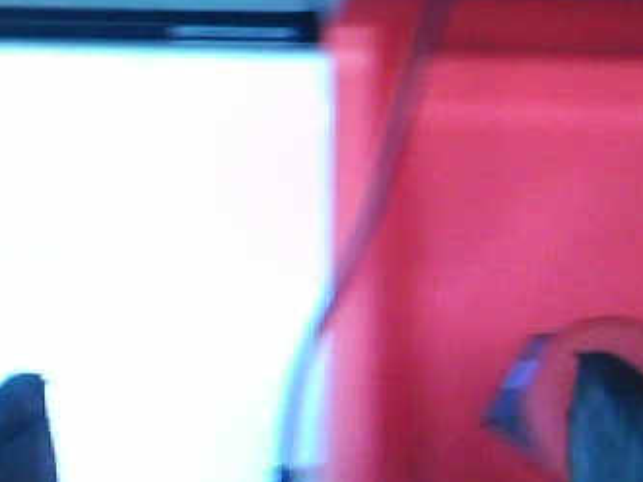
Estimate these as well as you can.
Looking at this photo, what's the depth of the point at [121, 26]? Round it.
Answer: It's 31 cm away.
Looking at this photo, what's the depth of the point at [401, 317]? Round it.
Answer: It's 27 cm away.
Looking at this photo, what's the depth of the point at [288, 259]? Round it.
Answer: It's 29 cm away.
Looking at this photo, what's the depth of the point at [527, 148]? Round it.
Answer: It's 29 cm away.
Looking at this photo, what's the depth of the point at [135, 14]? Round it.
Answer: It's 31 cm away.
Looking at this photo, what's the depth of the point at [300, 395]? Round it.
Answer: It's 27 cm away.
